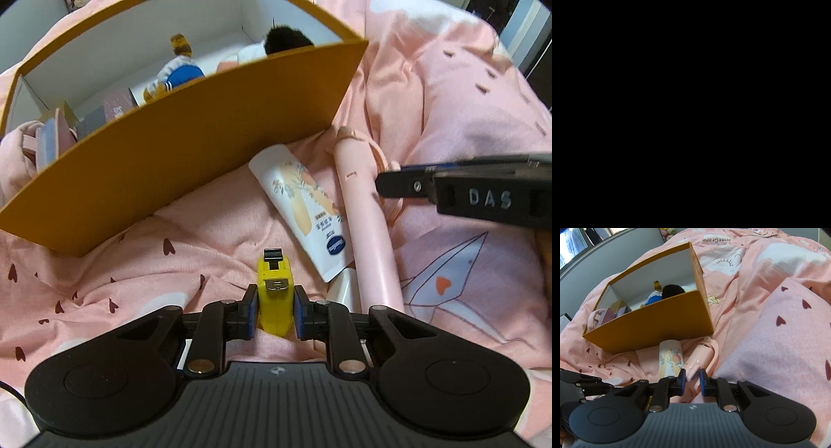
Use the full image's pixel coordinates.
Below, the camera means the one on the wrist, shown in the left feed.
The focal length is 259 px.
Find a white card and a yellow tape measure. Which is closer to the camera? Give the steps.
White card: pixel (340, 289), depth ≈ 17.6 cm
Yellow tape measure: pixel (274, 293), depth ≈ 12.9 cm
Compare the depths: 12.9 < 17.6
Closer to the camera: yellow tape measure
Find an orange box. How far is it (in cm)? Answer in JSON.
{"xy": [179, 161], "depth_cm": 17.3}
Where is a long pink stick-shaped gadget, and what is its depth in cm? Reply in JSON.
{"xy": [366, 224], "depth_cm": 17.0}
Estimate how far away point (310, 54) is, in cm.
13.9
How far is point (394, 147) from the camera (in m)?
0.203
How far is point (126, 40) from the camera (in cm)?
20.8
